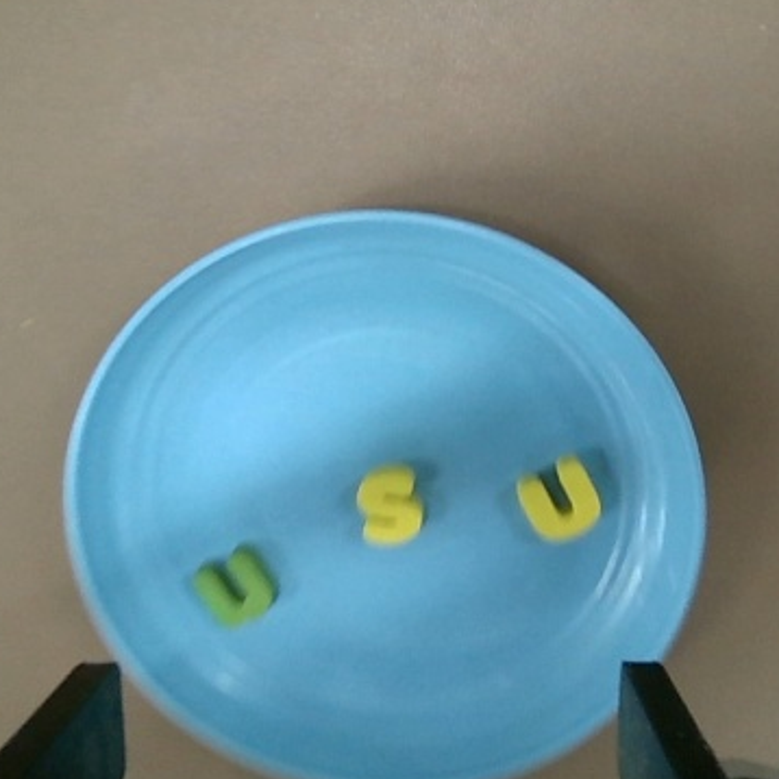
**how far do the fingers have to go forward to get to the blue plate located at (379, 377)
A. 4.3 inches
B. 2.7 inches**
A. 4.3 inches

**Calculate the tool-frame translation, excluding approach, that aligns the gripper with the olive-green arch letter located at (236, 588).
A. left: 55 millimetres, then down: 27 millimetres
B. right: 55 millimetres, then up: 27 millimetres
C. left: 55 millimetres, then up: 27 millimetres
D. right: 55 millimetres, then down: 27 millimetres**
A. left: 55 millimetres, then down: 27 millimetres

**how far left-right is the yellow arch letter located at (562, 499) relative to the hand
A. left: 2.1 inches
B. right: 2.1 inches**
B. right: 2.1 inches

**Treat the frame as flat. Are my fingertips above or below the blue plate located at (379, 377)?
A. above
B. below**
B. below

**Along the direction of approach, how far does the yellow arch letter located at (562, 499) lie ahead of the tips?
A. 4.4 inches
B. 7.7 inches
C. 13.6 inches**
A. 4.4 inches

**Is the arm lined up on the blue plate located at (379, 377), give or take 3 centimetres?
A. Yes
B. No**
B. No

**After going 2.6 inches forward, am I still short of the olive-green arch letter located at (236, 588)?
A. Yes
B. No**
A. Yes

